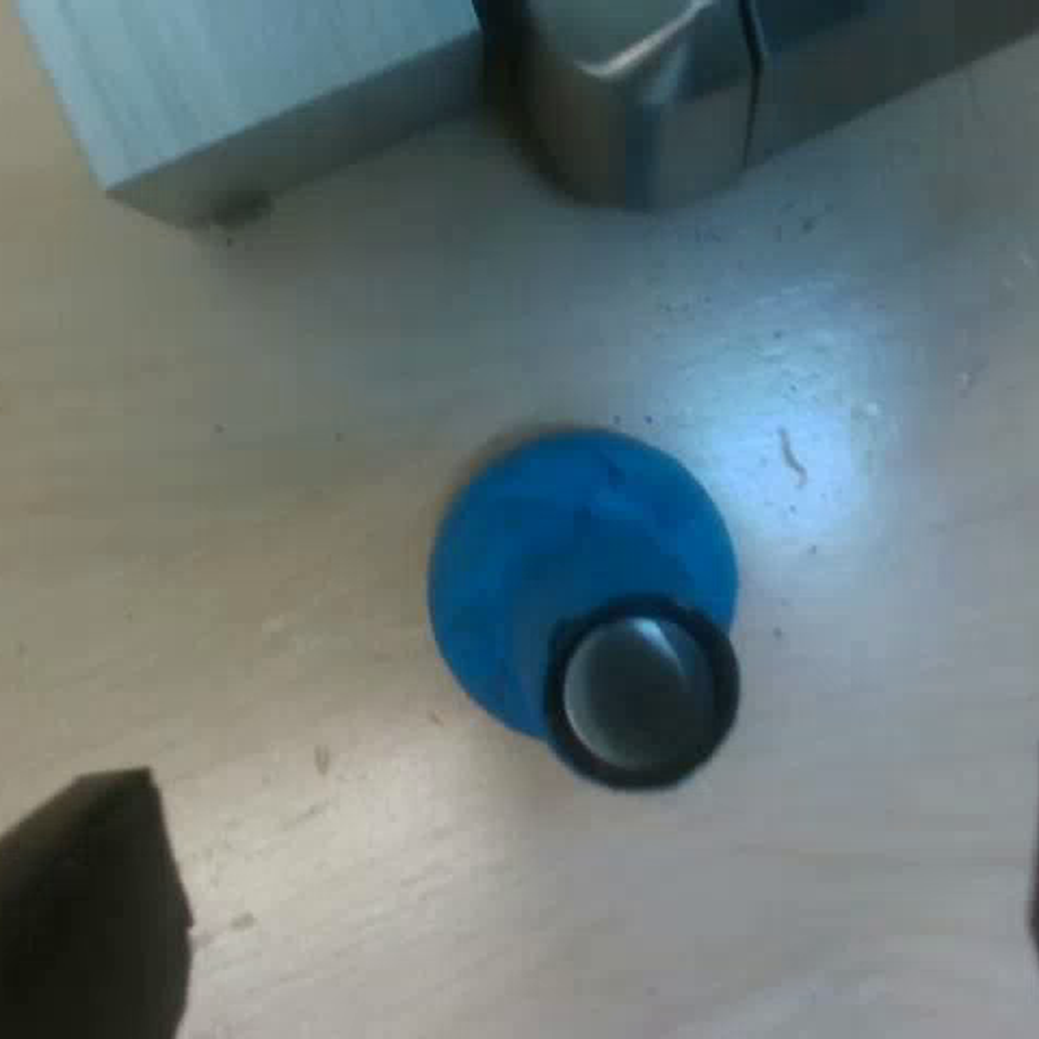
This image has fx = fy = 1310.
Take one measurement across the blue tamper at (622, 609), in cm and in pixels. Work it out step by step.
Physical size ≈ 4.9 cm
Endpoints: (429, 609), (732, 609)
Size in pixels = 732 − 429 = 303 px
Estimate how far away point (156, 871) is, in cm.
11.5
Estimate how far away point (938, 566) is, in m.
0.225
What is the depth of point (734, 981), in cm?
23.4
